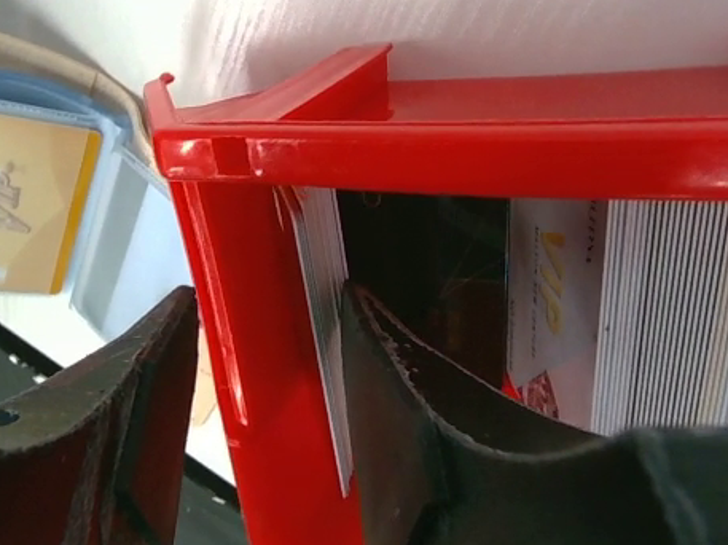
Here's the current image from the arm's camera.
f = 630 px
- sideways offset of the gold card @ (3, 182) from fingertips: 94 mm to the left.
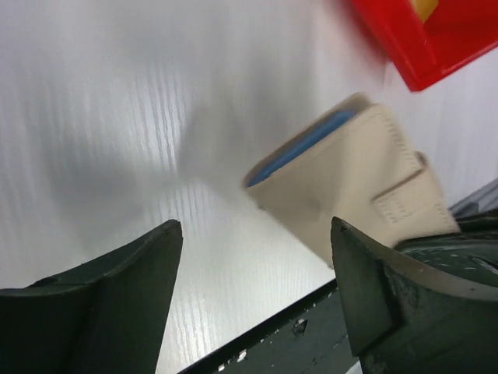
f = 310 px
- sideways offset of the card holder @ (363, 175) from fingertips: 51 mm to the right.
